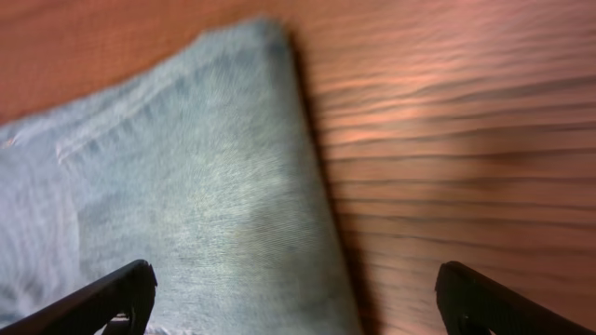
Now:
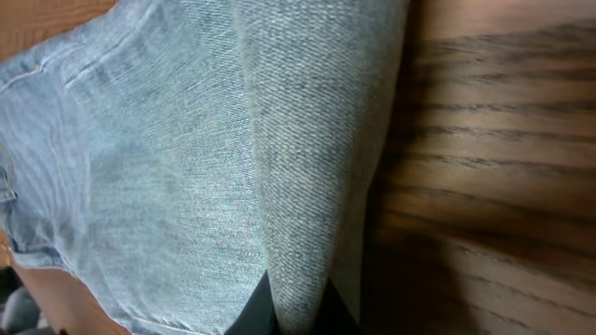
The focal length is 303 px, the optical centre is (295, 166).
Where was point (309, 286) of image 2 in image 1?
on the gripper
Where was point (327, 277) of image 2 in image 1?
on the gripper
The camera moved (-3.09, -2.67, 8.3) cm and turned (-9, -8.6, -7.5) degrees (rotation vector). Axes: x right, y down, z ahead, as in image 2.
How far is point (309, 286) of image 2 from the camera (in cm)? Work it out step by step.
In image 1: it moves with the camera, so can't triangulate
Depth ~ 7.0 cm
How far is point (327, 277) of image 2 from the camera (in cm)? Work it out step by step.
In image 1: it moves with the camera, so can't triangulate
Depth ~ 7.6 cm
